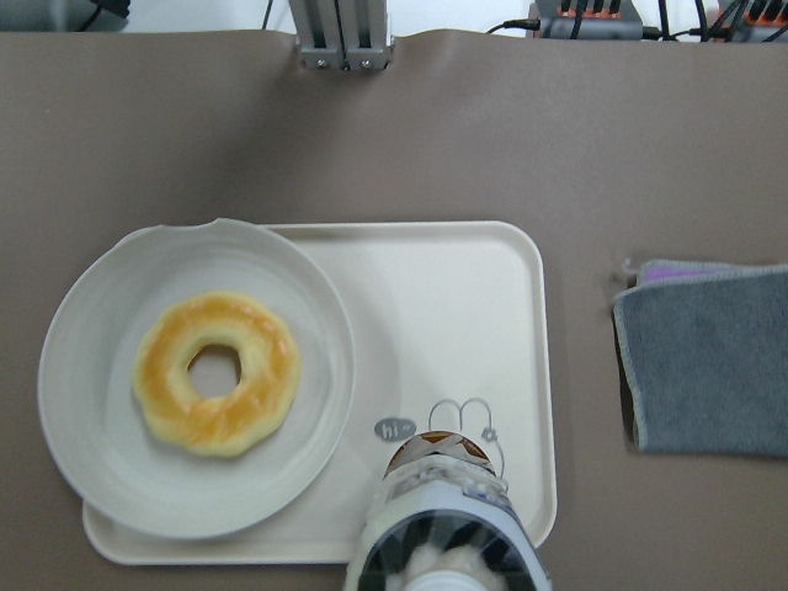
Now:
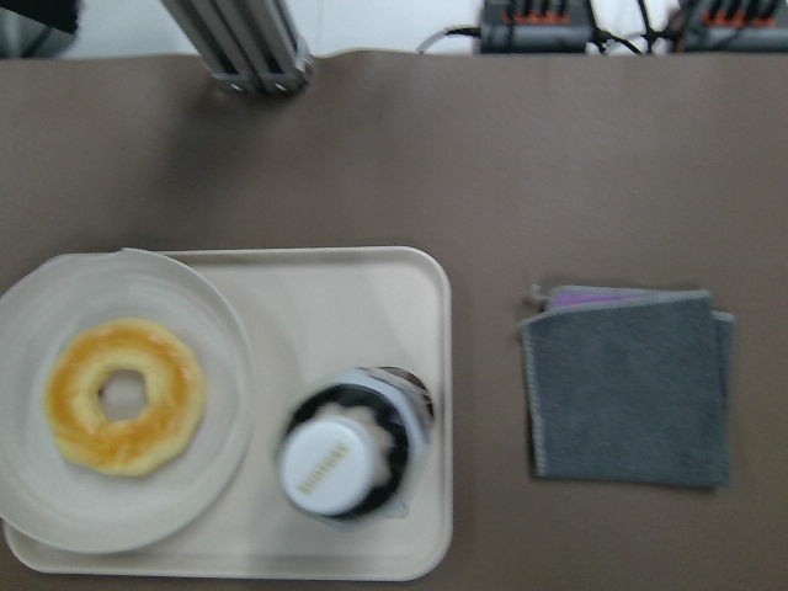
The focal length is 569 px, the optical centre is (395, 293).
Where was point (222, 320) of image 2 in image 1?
[314, 295]
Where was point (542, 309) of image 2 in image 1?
[632, 284]
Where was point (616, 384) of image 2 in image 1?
[708, 355]
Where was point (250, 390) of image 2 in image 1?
[344, 366]
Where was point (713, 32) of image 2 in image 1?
[756, 31]
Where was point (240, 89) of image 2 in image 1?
[324, 65]
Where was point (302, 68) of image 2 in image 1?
[389, 45]
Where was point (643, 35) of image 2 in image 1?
[692, 33]
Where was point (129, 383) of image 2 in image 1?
[219, 360]
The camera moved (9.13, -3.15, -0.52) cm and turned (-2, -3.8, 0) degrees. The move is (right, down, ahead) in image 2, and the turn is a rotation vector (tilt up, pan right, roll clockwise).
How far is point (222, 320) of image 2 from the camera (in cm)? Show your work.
In image 1: (314, 295)
Lens distortion: small
With the camera's turn undone = (314, 295) rotated by (2, 3.8, 0) degrees = (352, 275)
Parallax in x = 352 - 222 = 130 px
Pixels from centre = 352 - 395 = -43 px
Depth = (focal length * move right - pixels from centre * move ahead) / parallax = (569 * 9.13 - (-43) * (-0.52)) / 130 = (5194.97 - 22.36) / 130 = 5172.61 / 130 = 39.8 cm
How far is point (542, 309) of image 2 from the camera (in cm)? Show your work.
In image 1: (632, 284)
Lens distortion: small
With the camera's turn undone = (632, 284) rotated by (2, 3.8, 0) degrees = (678, 264)
Parallax in x = 678 - 542 = 136 px
Pixels from centre = 678 - 395 = 283 px
Depth = (focal length * move right - pixels from centre * move ahead) / parallax = (569 * 9.13 - 283 * (-0.52)) / 136 = (5194.97 - (-147.16)) / 136 = 5342.13 / 136 = 39.3 cm
